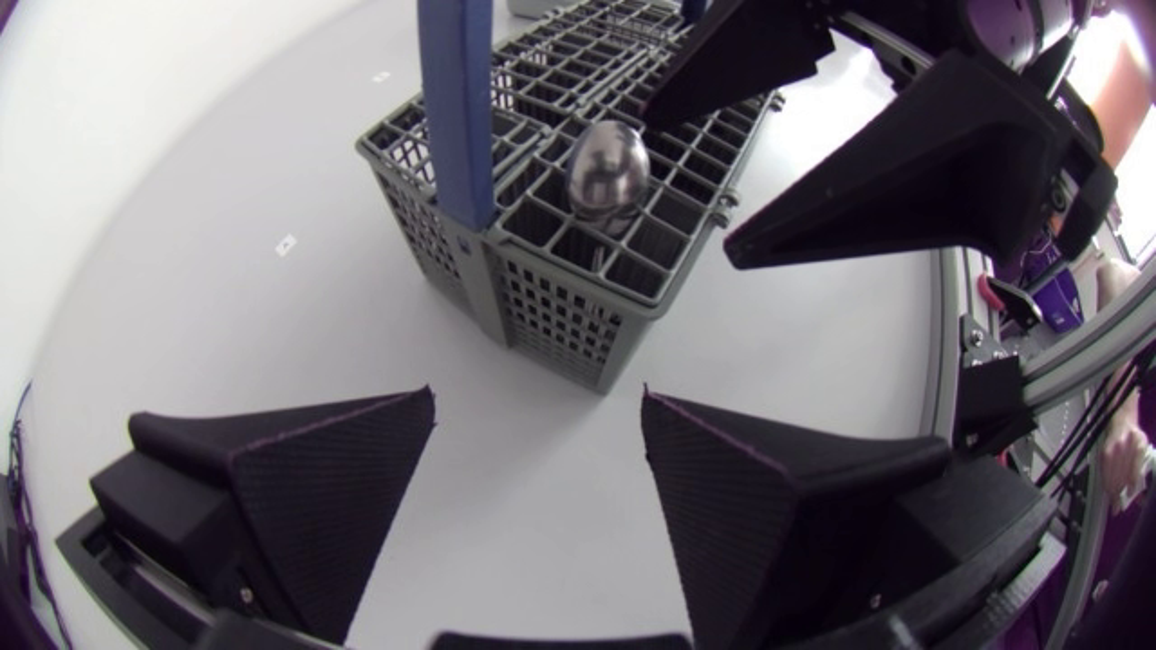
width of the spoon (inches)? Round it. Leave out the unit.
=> 1
